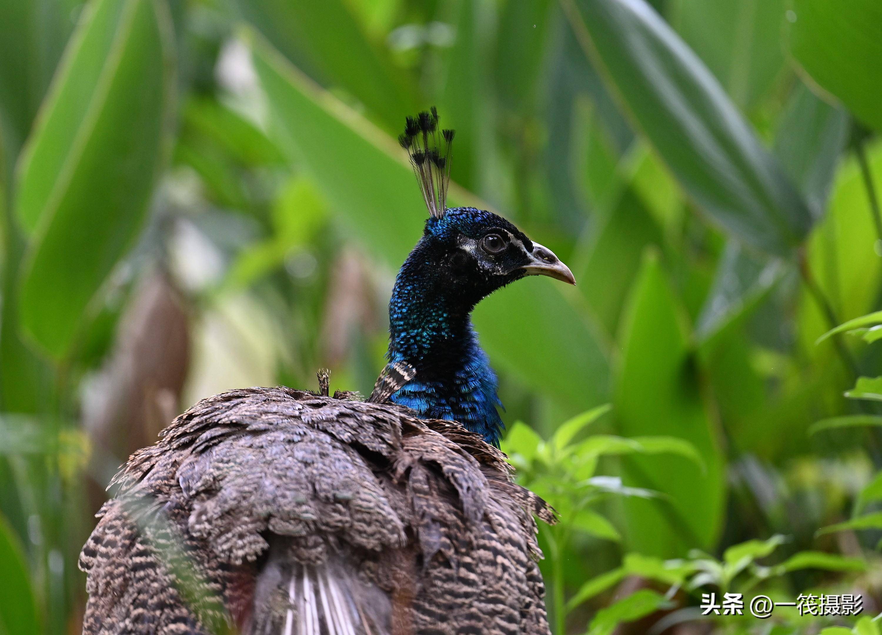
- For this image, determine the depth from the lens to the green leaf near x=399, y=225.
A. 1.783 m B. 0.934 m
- B.
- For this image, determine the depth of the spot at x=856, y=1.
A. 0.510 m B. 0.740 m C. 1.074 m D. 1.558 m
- B.
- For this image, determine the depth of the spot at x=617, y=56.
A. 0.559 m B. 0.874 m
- B.
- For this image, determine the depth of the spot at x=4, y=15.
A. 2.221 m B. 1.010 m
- B.
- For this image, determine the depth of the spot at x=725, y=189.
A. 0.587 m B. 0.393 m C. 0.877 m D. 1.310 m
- C.
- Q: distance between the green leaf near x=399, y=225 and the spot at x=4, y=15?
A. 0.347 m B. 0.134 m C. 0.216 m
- A.
